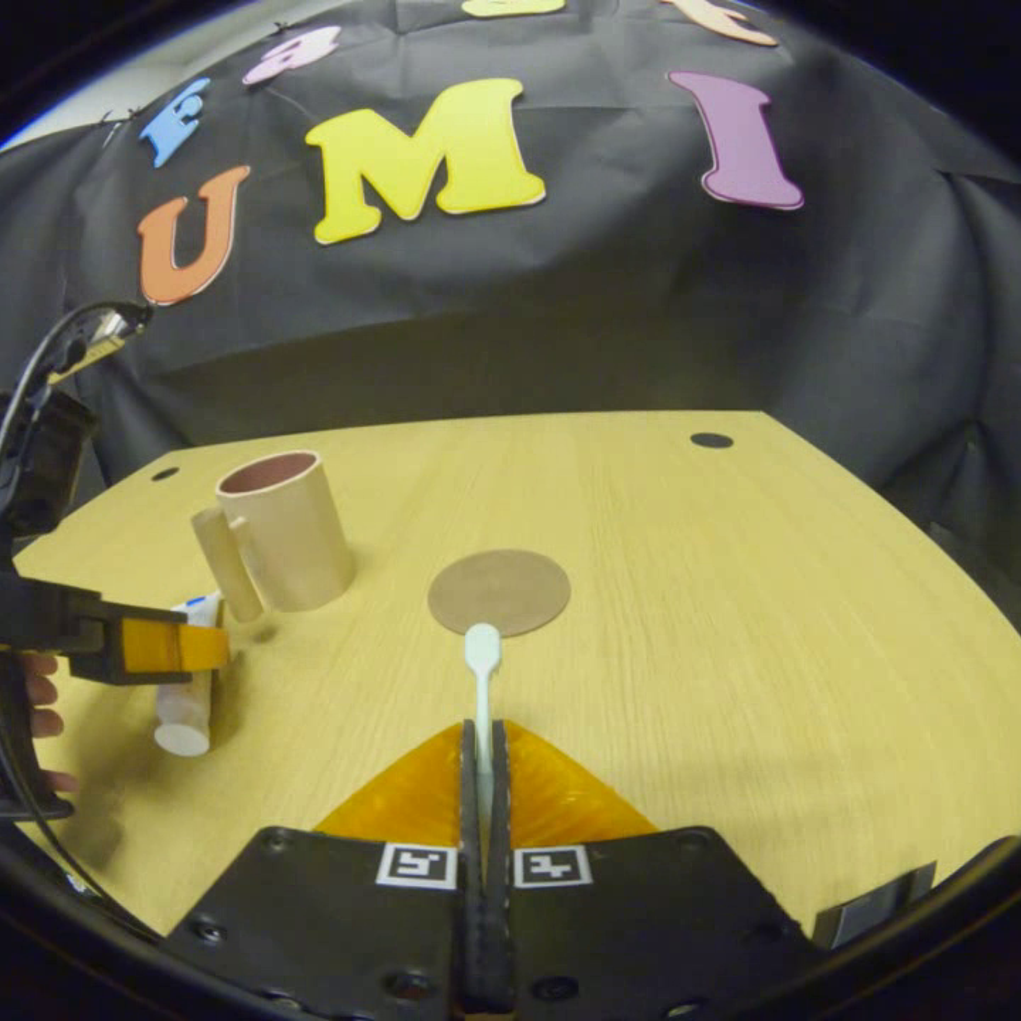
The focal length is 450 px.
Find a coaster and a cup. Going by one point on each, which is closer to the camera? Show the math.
Coaster: pixel (499, 592), depth ≈ 28.8 cm
Cup: pixel (282, 532), depth ≈ 26.0 cm
Comparison: 26.0 < 28.8
Closer to the camera: cup
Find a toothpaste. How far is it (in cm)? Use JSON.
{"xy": [187, 702], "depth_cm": 17.5}
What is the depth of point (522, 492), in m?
0.425
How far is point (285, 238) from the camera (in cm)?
57.8
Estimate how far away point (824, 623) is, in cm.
21.5
